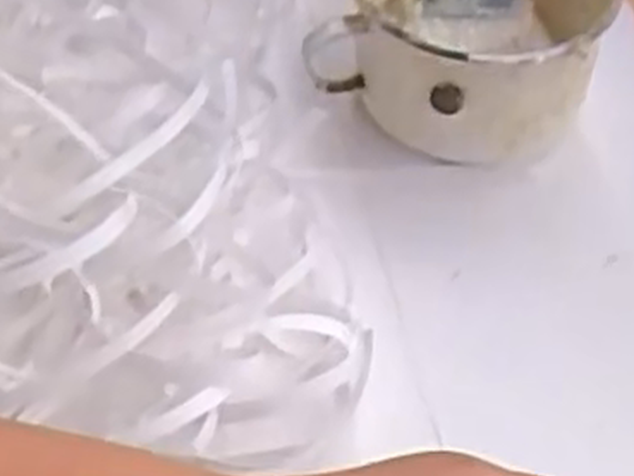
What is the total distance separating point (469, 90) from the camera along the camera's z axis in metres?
0.58

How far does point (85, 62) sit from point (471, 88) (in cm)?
22.7

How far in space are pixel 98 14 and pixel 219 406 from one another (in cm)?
28.5

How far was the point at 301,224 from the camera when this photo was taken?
55.0cm

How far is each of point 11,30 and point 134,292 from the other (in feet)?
0.59

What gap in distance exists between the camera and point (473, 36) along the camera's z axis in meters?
0.65

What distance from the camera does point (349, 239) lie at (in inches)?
23.47

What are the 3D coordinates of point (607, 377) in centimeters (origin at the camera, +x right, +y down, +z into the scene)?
(14.1, 6.8, 54.3)

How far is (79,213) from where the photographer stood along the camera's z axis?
496 mm

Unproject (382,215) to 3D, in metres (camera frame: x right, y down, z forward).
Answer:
(0.035, -0.012, 0.612)

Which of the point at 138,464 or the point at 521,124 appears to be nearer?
the point at 138,464

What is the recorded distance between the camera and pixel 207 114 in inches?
22.82

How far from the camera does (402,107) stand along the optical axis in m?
0.61

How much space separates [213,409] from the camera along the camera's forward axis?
46.4cm

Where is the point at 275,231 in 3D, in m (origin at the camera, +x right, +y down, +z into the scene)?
(-0.019, -0.003, 0.539)

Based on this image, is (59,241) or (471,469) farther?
(59,241)

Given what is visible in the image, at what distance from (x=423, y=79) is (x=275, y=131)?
8.7 centimetres

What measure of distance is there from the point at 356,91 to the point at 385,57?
70mm

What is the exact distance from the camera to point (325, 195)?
0.62 m

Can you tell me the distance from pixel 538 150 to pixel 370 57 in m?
0.11

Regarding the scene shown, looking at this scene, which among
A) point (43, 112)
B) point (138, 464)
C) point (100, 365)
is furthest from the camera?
point (43, 112)

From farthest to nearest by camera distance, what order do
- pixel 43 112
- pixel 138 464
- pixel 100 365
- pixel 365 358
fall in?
pixel 43 112 > pixel 365 358 > pixel 100 365 > pixel 138 464
